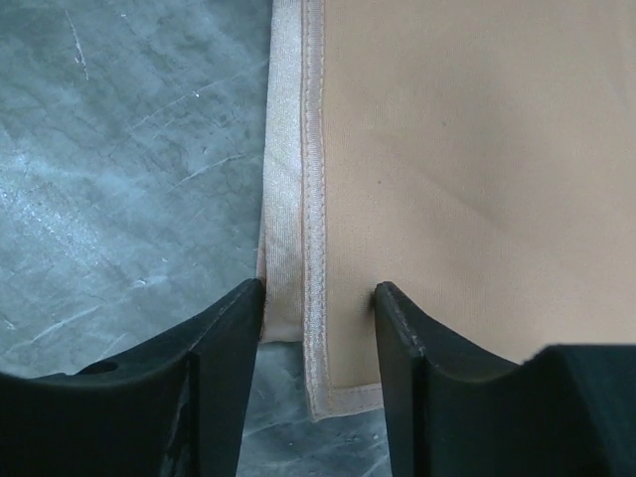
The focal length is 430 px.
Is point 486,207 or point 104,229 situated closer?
point 104,229

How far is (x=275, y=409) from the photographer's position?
6.36 inches

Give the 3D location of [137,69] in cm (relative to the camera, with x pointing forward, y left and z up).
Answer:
(14.1, 5.8, 5.5)

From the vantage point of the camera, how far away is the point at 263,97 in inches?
5.86

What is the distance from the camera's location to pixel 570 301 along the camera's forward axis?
178mm

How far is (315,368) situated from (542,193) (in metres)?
0.113

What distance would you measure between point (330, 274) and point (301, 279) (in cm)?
1.1

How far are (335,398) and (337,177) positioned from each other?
0.080m

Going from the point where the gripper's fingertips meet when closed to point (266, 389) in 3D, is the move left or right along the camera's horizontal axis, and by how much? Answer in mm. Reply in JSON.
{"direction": "left", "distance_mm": 19}

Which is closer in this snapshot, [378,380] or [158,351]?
[158,351]

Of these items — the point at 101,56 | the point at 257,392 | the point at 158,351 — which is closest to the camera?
the point at 158,351

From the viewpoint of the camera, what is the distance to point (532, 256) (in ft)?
0.565

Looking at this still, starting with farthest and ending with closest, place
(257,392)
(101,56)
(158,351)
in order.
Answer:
(257,392) > (101,56) > (158,351)

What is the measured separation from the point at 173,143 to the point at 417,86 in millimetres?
89

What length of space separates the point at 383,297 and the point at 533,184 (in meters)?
0.090

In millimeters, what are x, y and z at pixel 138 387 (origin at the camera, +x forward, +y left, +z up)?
(62, 25, -21)

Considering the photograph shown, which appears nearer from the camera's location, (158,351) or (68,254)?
(158,351)

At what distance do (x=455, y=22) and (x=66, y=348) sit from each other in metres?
0.179

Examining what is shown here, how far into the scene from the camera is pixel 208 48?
0.144 m

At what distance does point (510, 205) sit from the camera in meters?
0.168

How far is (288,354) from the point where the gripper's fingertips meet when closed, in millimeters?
29

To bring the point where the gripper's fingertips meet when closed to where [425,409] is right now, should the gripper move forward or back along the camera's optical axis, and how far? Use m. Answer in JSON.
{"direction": "back", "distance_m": 0.086}

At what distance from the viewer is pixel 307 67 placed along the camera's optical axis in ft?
0.479

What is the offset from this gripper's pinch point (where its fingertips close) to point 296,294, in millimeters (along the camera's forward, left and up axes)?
(1, 8, -1)

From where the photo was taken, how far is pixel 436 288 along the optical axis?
0.537 feet

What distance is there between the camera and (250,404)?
6.28 inches

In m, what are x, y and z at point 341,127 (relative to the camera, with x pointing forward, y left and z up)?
(0.151, -0.008, 0.039)
